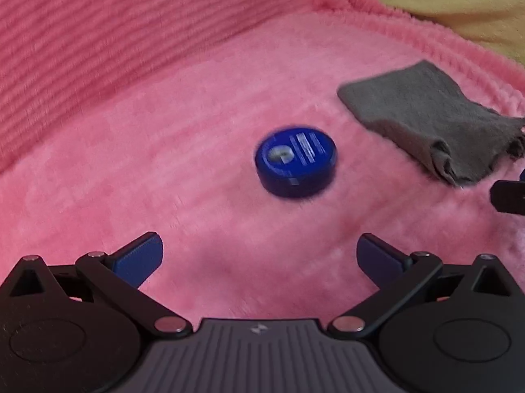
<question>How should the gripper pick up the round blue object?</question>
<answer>Grip it gently by its sides.</answer>
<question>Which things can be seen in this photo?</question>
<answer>A round blue tin, a grey cloth, a pink blanket and a black gripper are in view.</answer>
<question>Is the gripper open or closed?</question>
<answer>It is open.</answer>
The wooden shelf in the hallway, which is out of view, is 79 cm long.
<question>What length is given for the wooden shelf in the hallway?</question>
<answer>The wooden shelf is given as 79 cm long.</answer>
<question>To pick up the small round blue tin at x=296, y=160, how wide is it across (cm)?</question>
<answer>6 cm</answer>
